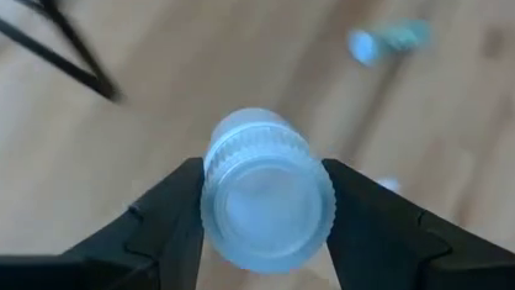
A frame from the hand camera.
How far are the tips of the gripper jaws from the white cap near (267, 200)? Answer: 1.9 cm
